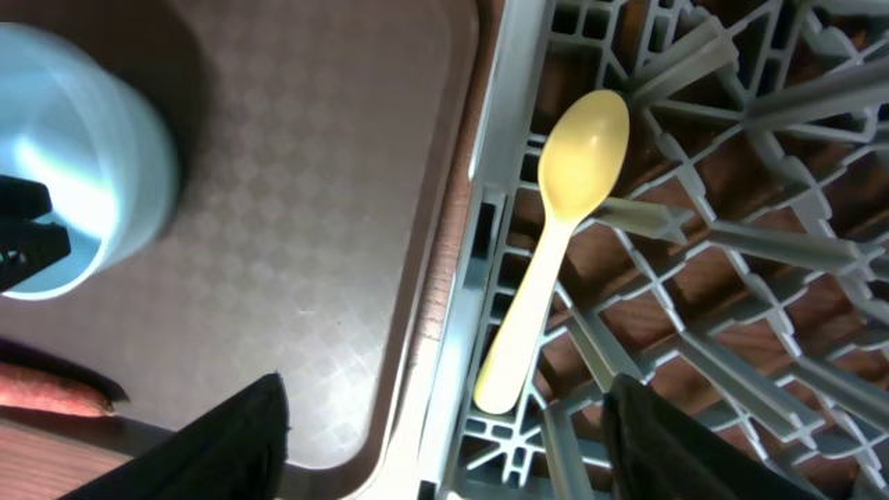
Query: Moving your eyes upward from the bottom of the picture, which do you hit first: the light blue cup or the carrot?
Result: the carrot
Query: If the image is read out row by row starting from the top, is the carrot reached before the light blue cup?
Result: no
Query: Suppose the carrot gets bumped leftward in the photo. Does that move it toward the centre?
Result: no
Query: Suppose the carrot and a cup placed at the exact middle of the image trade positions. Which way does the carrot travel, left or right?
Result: right
